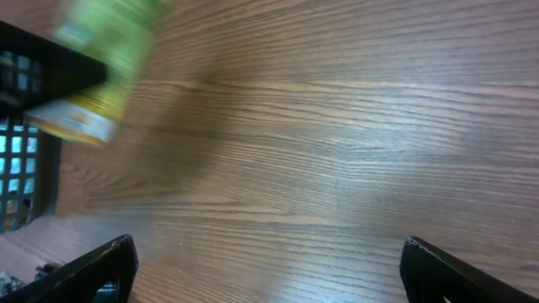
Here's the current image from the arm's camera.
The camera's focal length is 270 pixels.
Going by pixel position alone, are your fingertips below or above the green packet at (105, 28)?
below

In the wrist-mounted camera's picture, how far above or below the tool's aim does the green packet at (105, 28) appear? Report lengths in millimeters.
up: 70 millimetres

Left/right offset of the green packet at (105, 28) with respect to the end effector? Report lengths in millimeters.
left: 117 millimetres

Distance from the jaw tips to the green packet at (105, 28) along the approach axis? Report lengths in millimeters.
141 millimetres

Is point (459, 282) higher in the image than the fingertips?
no

